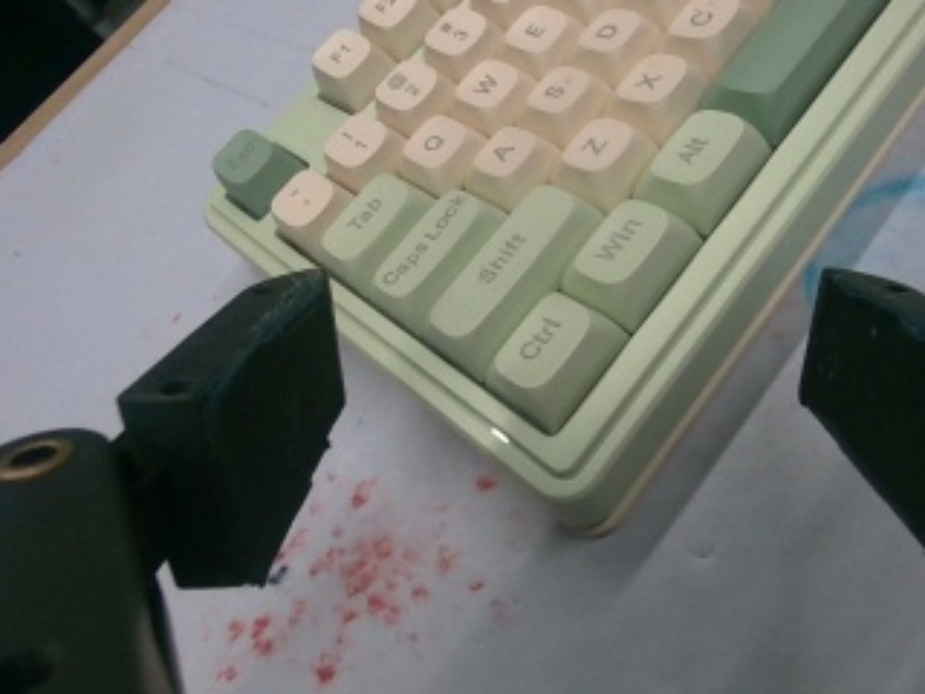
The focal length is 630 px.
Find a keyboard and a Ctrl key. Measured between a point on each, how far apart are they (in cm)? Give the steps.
Keyboard: at (565, 186), depth ≈ 12.9 cm
Ctrl key: at (550, 351), depth ≈ 10.9 cm
Offset across the image ≈ 3.4 cm
Depth offset = 12.9 - 10.9 = 2.0 cm
Straight-line distance = √(offset across the image² + depth offset²) = √(3.4² + 2.0²) = 3.9 cm
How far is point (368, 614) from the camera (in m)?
0.130
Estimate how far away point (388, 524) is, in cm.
13.8
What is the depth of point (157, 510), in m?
0.068
